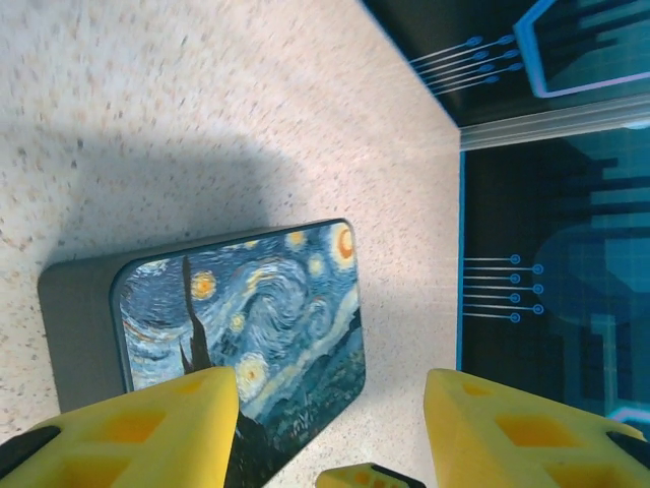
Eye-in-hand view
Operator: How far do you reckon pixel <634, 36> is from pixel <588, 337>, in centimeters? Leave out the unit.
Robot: 46.1
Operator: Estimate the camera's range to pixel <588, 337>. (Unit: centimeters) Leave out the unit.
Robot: 66.9
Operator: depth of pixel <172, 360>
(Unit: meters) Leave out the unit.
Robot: 0.161
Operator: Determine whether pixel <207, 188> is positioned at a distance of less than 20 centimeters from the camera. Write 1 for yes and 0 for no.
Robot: 0
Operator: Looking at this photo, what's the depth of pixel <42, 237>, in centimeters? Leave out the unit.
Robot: 18.8
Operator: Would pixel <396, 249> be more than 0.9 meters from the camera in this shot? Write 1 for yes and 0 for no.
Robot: 0
